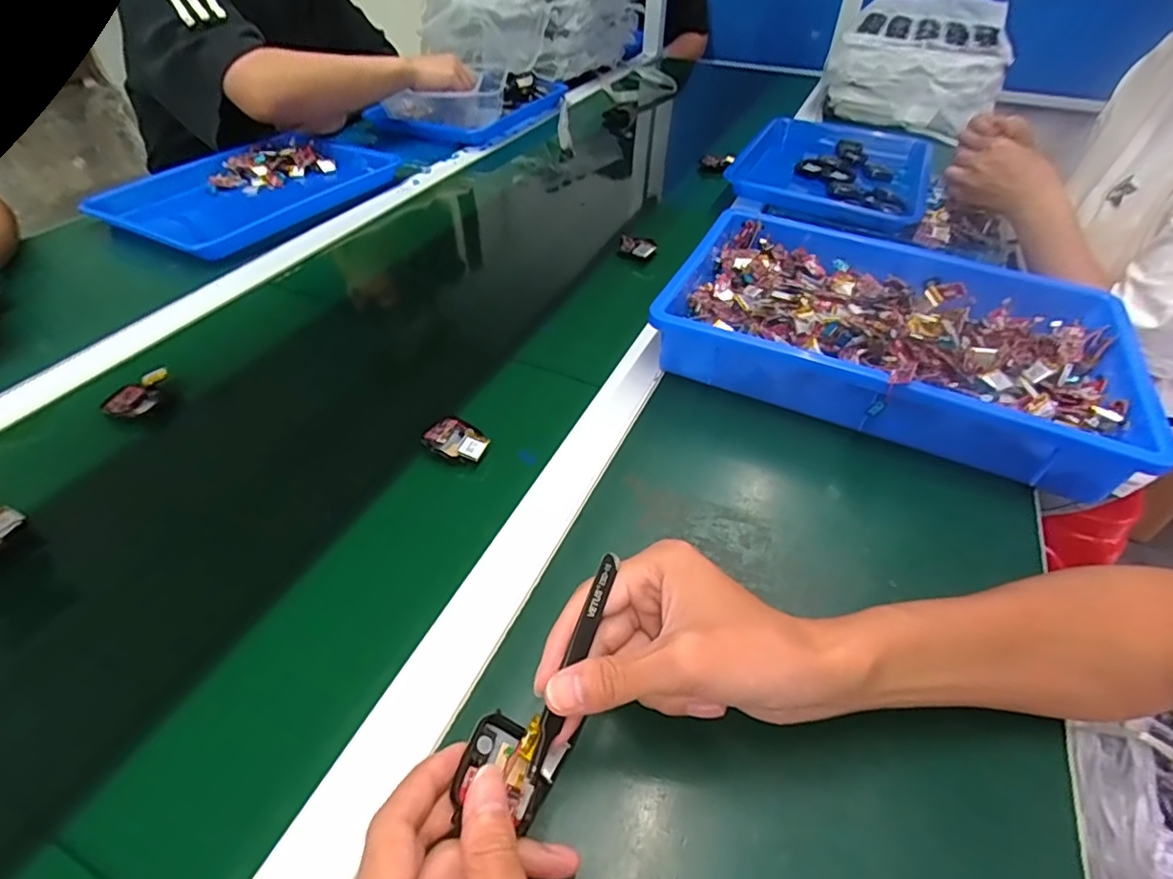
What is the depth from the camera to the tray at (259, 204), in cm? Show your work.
Opposite edges: (80, 210), (400, 160)
Physical size across the view ≈ 42.9 cm
Apparent size = √((400 − 80)² + (210 − 160)²) = 324 px
Focal length ≈ 580 px
Depth = focal length × physical size / apparent size = 580 × 42.9 / 324 = 76.8 cm
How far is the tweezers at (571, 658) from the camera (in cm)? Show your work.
Opposite edges: (612, 553), (531, 776)
Physical size across the view ≈ 11.1 cm
Apparent size = √((612 − 531)² + (776 − 553)²) = 237 px
Depth = focal length × physical size / apparent size = 580 × 11.1 / 237 = 27.2 cm
